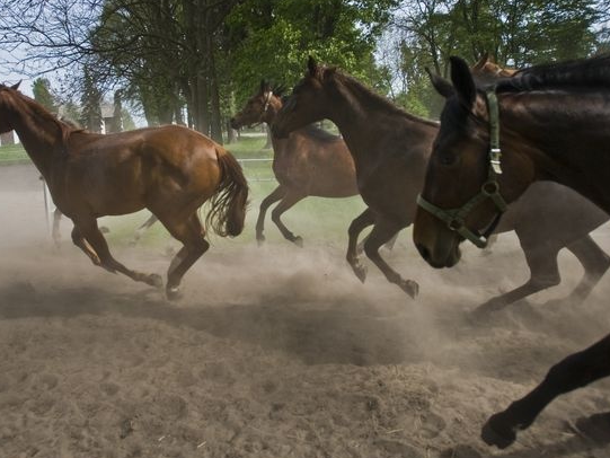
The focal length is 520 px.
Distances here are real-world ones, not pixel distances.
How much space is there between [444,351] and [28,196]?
13.0 m

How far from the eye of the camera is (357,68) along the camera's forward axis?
1638 centimetres

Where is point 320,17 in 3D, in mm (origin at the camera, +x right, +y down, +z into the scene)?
(514, -6825, 16702)

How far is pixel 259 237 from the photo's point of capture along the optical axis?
8126mm

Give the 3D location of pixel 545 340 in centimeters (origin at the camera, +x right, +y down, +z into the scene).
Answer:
(196, 91, 416)

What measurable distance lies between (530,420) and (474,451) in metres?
0.41

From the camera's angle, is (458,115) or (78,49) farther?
(78,49)

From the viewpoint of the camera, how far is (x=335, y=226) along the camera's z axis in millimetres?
9449

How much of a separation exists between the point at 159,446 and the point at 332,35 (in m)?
16.0

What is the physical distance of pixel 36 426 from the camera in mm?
3085

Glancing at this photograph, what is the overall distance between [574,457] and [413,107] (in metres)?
28.2

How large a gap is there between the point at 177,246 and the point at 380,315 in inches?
175

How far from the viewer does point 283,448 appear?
2.77 meters

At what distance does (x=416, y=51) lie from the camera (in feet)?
92.8

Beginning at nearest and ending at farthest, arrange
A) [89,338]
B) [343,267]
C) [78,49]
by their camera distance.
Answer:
[89,338]
[343,267]
[78,49]

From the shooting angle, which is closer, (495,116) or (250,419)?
(495,116)

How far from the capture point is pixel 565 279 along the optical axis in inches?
230

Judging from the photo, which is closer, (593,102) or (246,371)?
(593,102)

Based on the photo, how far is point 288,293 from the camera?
577 cm

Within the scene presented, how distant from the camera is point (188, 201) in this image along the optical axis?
5497mm

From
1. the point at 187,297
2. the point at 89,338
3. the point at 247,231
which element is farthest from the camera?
the point at 247,231

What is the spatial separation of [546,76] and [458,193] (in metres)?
0.67

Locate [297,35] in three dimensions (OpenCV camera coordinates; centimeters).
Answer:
(-22, -552, 1478)
